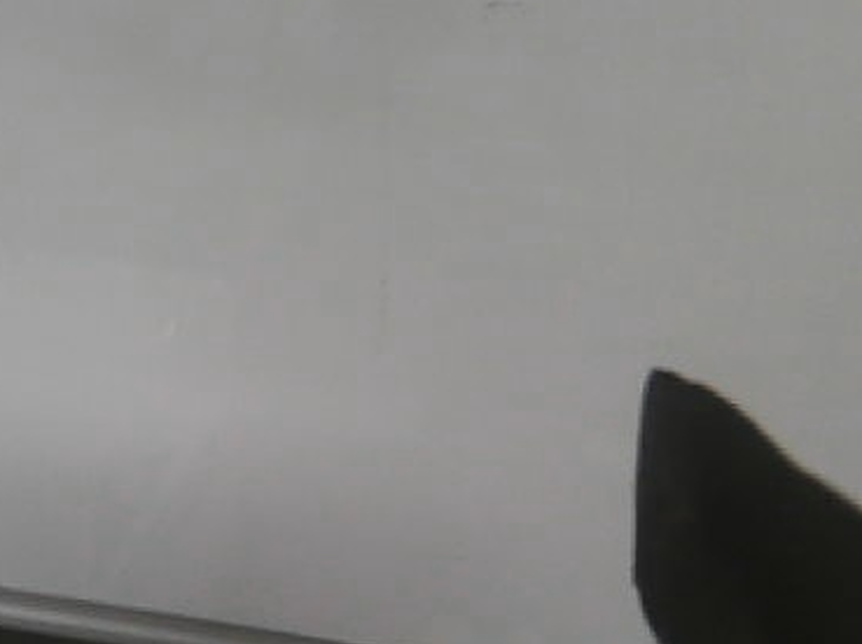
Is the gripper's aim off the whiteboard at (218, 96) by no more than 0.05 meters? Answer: Yes.
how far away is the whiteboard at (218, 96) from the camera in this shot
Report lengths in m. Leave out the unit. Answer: 0.327
